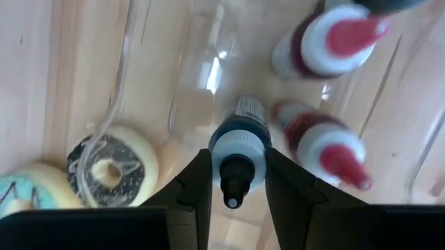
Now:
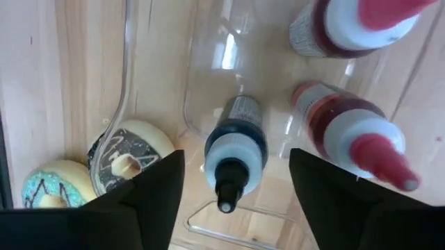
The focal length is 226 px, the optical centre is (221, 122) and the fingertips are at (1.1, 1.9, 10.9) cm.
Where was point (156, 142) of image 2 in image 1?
[139, 149]
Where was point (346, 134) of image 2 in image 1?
[316, 144]
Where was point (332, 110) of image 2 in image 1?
[305, 124]
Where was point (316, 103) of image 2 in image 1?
[292, 118]
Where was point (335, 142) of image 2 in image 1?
[307, 151]
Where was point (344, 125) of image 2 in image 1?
[315, 136]
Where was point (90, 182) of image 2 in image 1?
[66, 186]
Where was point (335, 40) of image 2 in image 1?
[309, 65]
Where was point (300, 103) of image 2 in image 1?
[279, 118]
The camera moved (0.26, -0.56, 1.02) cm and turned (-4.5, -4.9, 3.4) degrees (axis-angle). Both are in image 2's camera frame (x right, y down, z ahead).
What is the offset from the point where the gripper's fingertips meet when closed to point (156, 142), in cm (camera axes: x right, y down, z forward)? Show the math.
Match in image 1: (139, 149)
Lens distortion: small
Corrected for the turn = (139, 149) rotated by (4.5, 4.9, -3.4) degrees = (162, 135)
Parallax in y = 135 − 142 = -7 px, too small to triangulate
Depth ≈ 19.2 cm
Right of the camera = (x − centre x) × depth ÷ focal length = (156 − 221) × 19.2 ÷ 226 = -5.5 cm
Down from the camera = (y − centre y) × depth ÷ focal length = (142 − 122) × 19.2 ÷ 226 = 1.7 cm
Offset = (right, down, depth) − fingertips = (-5.5, 1.7, 19.2) − (1.1, 1.9, 10.9) = (-6.6, -0.2, 8.3) cm
Would the fingertips close on that exact spot? no
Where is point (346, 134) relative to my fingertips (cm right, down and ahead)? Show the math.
Match in image 1: (316, 144)
Lens distortion: small
Corrected for the turn = (316, 144) rotated by (4.5, 4.9, -3.4) degrees = (340, 120)
Parallax in y = 120 − 134 = -14 px
Pixels from centre = 120 − 122 = -2 px
Depth = (focal length × move down − pixels from centre × move ahead) ÷ parallax = (226 × (-0.56) − (-2) × 1.02) ÷ (-14) = (-126.56 − (-2.04)) ÷ (-14) = -124.52 ÷ (-14) = 8.9 cm
Right of the camera = (x − centre x) × depth ÷ focal length = (346 − 221) × 8.9 ÷ 226 = 4.9 cm
Down from the camera = (y − centre y) × depth ÷ focal length = (134 − 122) × 8.9 ÷ 226 = 0.5 cm
Offset = (right, down, depth) − fingertips = (4.9, 0.5, 8.9) − (1.1, 1.9, 10.9) = (3.8, -1.4, -2.0) cm
Would the fingertips close on that exact spot? no
